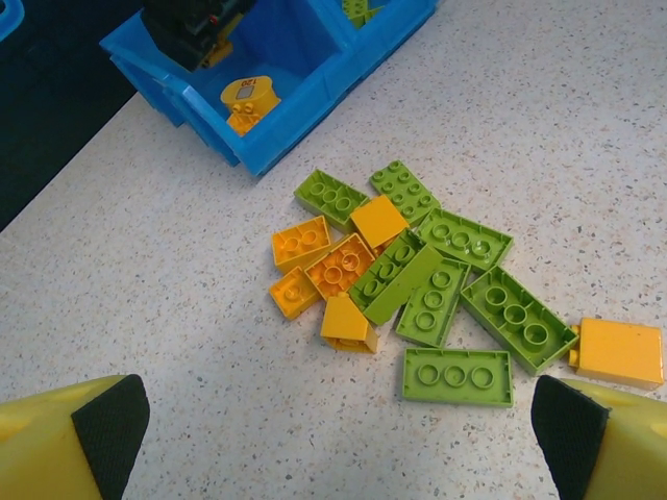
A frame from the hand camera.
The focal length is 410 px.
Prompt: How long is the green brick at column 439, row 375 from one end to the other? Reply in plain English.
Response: It comes to about 64 mm.

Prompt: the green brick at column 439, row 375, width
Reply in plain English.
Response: 32 mm wide.

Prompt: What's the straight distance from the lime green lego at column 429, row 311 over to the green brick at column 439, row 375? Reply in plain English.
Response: They're about 42 mm apart.

